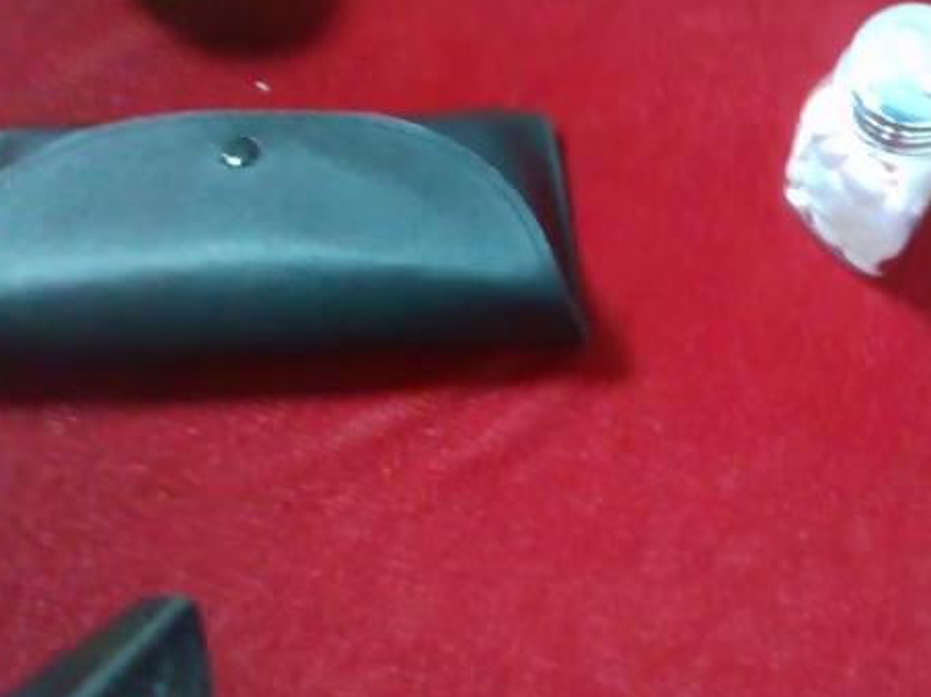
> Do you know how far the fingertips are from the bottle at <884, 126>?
19.5 centimetres
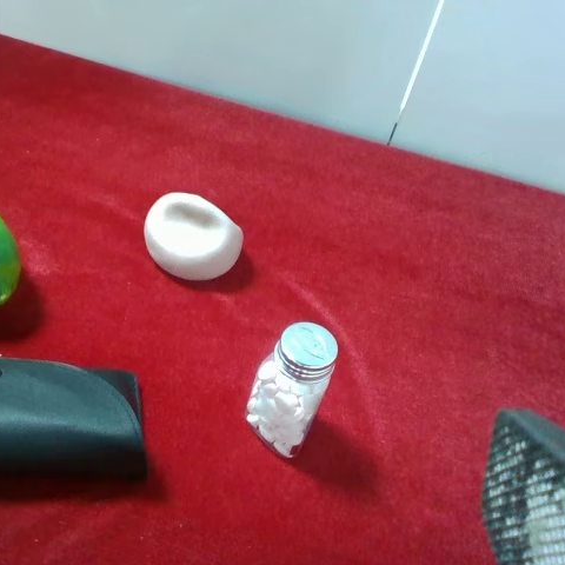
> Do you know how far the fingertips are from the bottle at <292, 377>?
26.4 centimetres
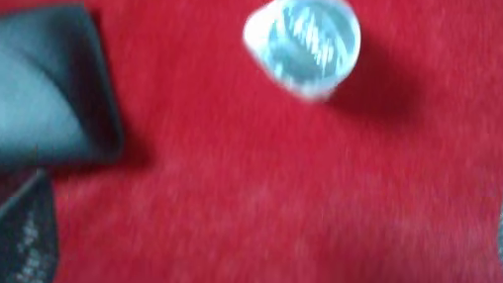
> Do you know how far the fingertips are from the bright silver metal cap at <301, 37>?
8.1 centimetres
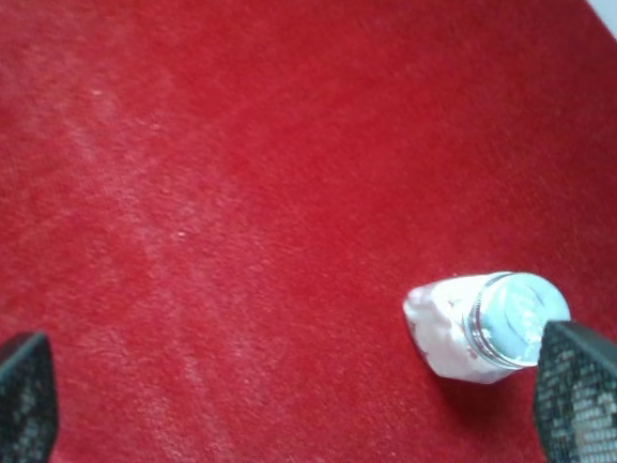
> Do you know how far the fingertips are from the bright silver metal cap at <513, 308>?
12.3 centimetres
